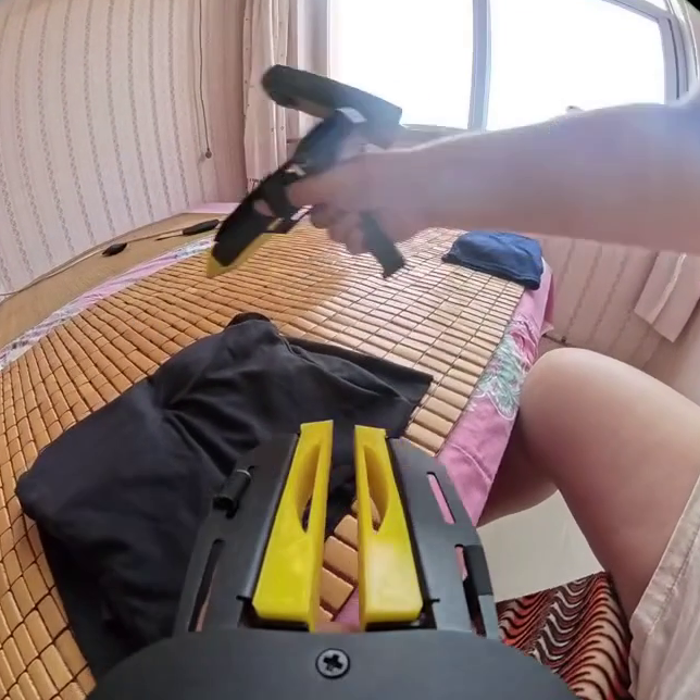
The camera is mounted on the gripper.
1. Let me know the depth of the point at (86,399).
It's 12.8 in away.
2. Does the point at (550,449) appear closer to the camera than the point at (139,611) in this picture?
no
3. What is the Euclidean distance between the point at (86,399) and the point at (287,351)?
Roughly 11.7 in in a straight line.
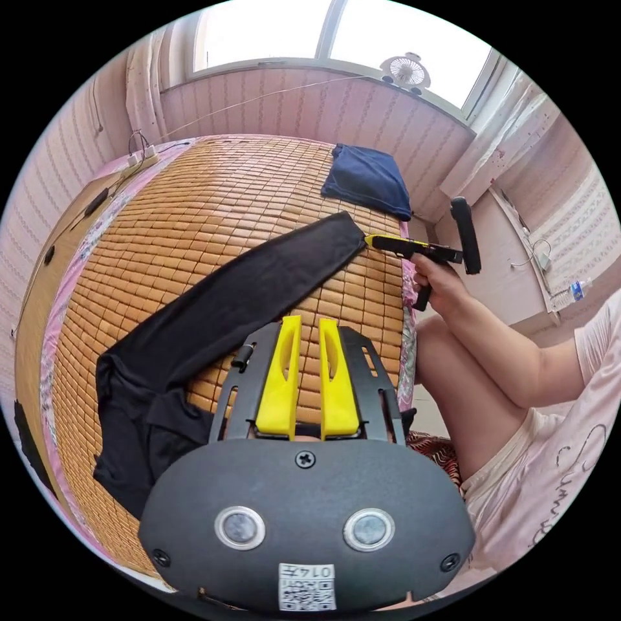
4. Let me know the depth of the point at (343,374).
It's 3.2 in away.
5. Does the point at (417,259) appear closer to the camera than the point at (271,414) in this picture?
no
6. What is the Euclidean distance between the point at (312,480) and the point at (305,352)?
Roughly 6.2 in in a straight line.
